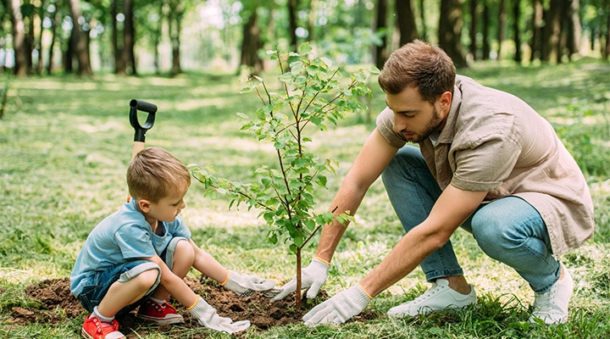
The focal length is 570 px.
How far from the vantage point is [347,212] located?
2.76 metres

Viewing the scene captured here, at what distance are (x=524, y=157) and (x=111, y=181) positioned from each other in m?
4.79

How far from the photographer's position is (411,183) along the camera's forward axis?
10.3ft

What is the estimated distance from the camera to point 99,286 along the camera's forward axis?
2.70 metres

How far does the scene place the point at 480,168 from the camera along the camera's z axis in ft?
8.14

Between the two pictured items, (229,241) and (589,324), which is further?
(229,241)

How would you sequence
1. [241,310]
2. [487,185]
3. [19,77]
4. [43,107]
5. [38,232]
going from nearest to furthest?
[487,185], [241,310], [38,232], [43,107], [19,77]

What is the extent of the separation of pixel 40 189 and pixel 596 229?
5031 mm

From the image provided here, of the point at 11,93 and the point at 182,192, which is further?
the point at 11,93

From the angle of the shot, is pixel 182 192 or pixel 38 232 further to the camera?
pixel 38 232

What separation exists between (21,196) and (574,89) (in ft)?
36.8

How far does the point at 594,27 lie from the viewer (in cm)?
3822

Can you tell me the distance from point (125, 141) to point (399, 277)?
23.9ft

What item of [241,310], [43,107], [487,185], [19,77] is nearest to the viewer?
[487,185]

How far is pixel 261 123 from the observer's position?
2.59 metres

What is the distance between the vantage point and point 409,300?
323 centimetres

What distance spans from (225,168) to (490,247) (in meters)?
4.97

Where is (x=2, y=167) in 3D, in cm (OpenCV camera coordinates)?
(-350, -2, 658)

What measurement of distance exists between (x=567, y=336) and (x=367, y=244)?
1.88 metres

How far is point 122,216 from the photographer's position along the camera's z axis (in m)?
2.67

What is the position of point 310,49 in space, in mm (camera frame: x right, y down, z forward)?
(25, -538, 2551)

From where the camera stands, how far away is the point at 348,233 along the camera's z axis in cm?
465

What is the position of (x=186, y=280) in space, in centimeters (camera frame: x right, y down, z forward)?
(-72, 68, 345)
